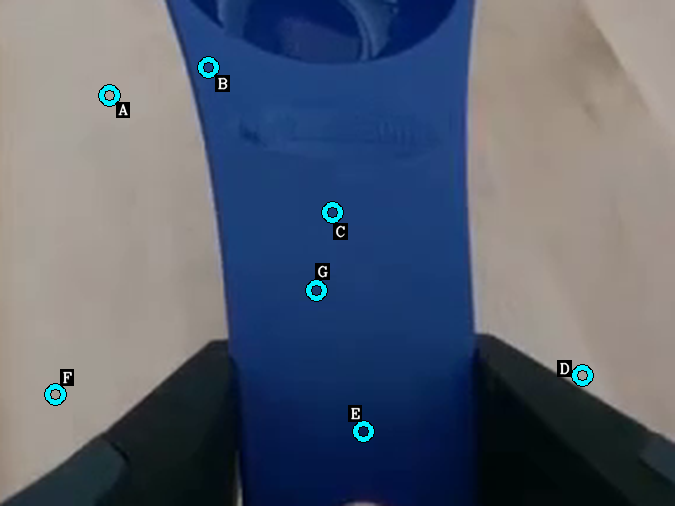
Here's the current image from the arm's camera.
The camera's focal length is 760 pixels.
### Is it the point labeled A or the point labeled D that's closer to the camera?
For the point labeled A versus the point labeled D, closer to the camera is the point labeled D.

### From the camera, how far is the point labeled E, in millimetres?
The point labeled E is at a depth of 96 millimetres.

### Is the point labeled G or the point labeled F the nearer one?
From the camera's viewpoint, the closer of the point labeled G and the point labeled F is the point labeled G.

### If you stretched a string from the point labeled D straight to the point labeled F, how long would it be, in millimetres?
The distance from the point labeled D to the point labeled F is 121 millimetres.

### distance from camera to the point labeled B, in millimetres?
The picture puts the point labeled B at a depth of 98 millimetres.

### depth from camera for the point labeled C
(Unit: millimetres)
The point labeled C has a depth from the camera of 97 millimetres.

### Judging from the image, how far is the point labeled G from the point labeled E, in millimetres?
Taking depth into account, the point labeled G and the point labeled E are 18 millimetres apart.

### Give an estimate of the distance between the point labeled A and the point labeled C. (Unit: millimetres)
The 3D distance between the point labeled A and the point labeled C comes to 138 millimetres.

